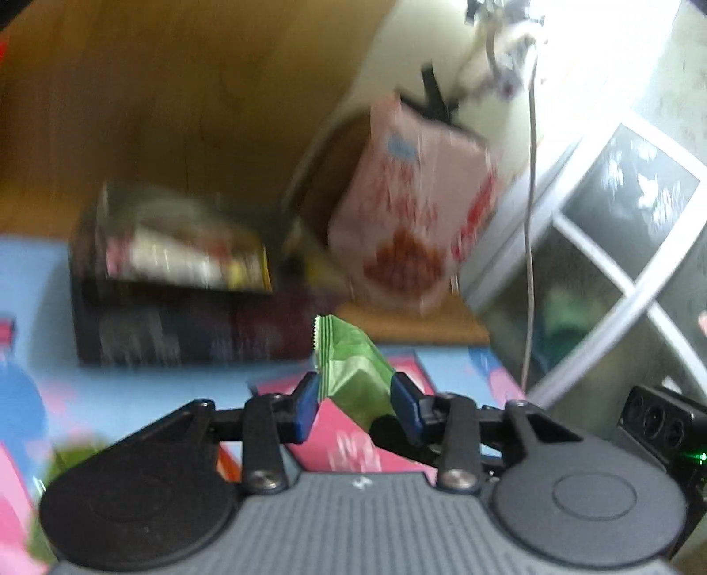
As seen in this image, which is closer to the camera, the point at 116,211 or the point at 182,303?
the point at 182,303

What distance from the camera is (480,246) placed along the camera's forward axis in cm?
60.8

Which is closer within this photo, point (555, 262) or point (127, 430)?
point (127, 430)

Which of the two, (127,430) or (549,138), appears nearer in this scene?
(127,430)

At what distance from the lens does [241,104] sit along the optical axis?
24.8 cm

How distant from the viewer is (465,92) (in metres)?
0.344

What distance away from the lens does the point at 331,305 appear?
24.2 centimetres

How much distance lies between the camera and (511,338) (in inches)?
23.55

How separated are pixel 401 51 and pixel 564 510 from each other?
40.5cm

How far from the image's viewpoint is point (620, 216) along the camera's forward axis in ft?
1.412

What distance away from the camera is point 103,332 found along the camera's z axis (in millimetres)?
151

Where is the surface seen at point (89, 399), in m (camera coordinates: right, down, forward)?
(-0.171, 0.059, 0.147)

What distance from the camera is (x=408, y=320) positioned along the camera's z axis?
41.4cm

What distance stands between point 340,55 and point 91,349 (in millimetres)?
315

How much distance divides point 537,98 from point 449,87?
206 mm

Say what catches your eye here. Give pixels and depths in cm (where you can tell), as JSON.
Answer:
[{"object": "dark box", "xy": [176, 318], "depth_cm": 17.5}, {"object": "white-framed glass door", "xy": [619, 231]}, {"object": "small green snack packet", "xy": [353, 371]}, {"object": "pink bag", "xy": [410, 203], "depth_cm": 34.4}]

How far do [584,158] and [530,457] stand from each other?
634 mm

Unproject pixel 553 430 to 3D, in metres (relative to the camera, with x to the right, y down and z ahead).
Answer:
(0.055, 0.036, 0.078)
